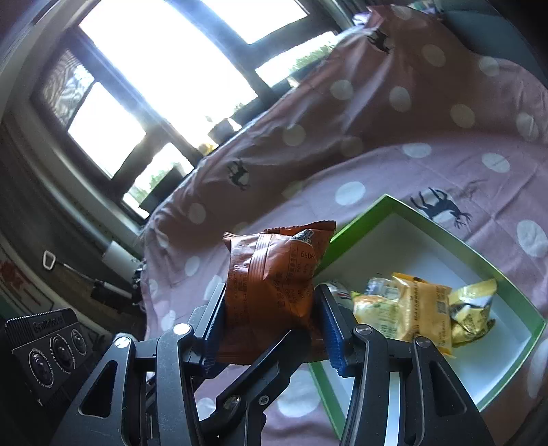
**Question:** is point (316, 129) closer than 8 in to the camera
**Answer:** Nope.

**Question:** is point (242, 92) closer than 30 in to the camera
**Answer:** Nope.

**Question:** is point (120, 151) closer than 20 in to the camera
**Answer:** Nope.

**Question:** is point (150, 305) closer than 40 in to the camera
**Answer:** Yep.

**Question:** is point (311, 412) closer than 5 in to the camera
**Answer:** Nope.

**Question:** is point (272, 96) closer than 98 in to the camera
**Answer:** Yep.

